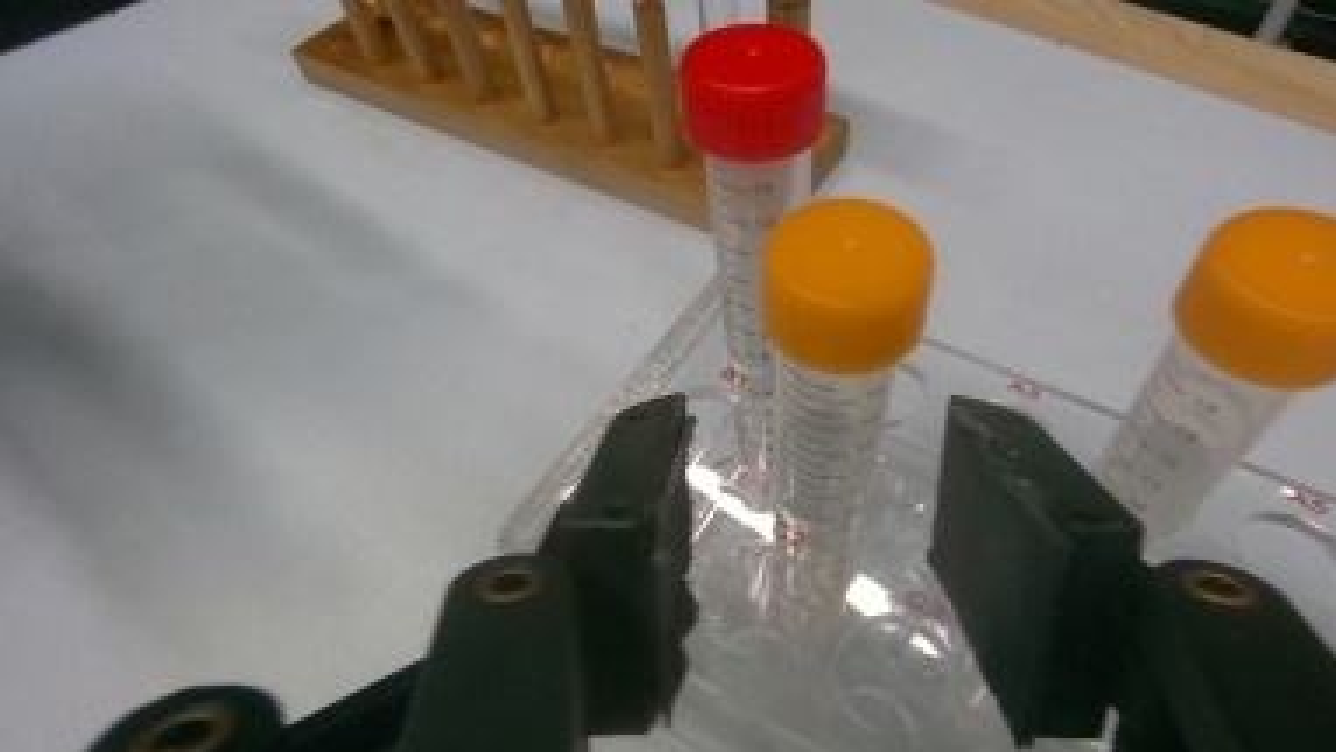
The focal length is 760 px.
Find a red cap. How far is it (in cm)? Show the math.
Location: (753, 71)
Endpoints: (683, 94), (823, 94)
Size in the image = 823 - 683 = 140 px
True size ≈ 1.9 cm
Distance = focal length · true size / size in the image = 760 · 1.9 / 140 = 10.3 cm
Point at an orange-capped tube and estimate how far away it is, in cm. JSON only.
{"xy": [1288, 295], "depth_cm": 8.5}
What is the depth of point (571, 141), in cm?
28.4
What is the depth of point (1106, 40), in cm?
37.8
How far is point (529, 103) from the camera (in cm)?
28.5
